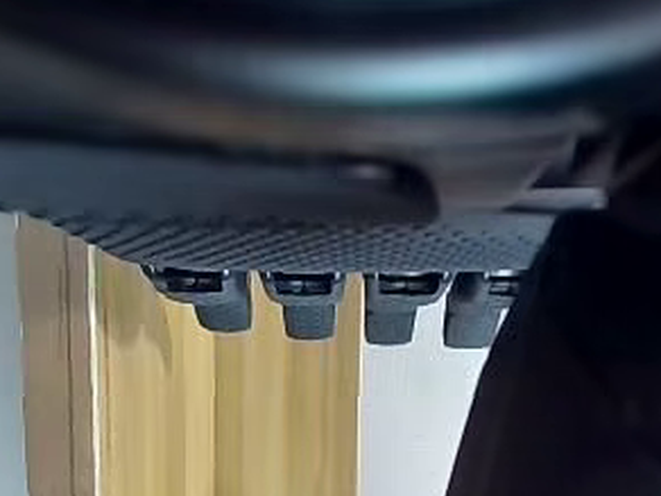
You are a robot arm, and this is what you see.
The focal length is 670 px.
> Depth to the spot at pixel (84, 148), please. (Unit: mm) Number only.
60
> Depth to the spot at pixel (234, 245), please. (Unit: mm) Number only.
80
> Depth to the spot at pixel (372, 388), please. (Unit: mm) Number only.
395
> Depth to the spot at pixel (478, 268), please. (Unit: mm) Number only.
82
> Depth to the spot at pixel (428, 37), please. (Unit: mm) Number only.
52
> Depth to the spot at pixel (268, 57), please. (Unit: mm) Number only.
54
